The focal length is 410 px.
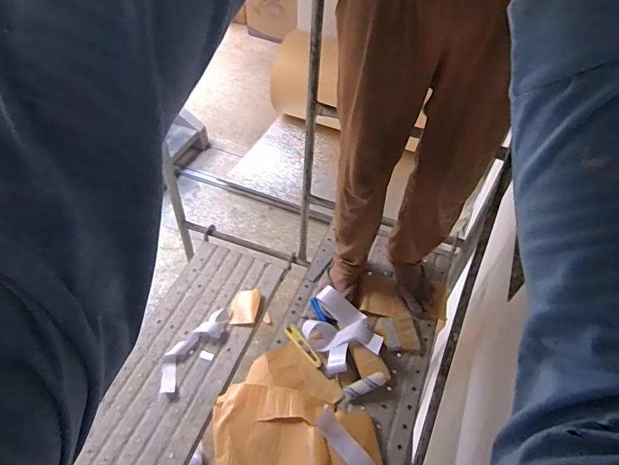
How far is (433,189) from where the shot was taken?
0.885 m

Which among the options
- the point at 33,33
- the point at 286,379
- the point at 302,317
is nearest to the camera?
the point at 33,33

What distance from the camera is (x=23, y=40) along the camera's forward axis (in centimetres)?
16.9

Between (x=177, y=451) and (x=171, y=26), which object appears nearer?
(x=171, y=26)

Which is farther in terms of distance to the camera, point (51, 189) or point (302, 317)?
point (302, 317)

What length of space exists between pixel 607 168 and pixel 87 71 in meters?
0.228

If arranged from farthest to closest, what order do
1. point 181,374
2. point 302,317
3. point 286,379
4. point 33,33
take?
point 181,374 > point 302,317 > point 286,379 > point 33,33

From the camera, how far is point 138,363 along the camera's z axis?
4.830ft

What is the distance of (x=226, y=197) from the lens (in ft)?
8.531

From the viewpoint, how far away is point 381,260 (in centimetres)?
133.4

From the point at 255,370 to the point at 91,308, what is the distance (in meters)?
0.929

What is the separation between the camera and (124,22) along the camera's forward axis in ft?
0.555

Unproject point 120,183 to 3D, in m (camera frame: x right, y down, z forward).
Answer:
(-0.091, -0.024, 0.199)

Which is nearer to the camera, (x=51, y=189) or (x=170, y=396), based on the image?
(x=51, y=189)

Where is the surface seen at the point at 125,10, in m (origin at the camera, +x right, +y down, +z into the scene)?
(-0.074, -0.089, 0.167)

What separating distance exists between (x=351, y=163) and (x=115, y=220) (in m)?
0.667

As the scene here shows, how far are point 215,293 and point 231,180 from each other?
112.0cm

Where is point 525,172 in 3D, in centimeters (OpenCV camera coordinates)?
(11.5, -3.2, 22.0)

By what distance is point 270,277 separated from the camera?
1.709 metres

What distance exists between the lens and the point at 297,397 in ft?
3.295

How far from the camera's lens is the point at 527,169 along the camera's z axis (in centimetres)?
21.8

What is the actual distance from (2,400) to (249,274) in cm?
155.8

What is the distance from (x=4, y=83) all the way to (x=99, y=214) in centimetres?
6.4
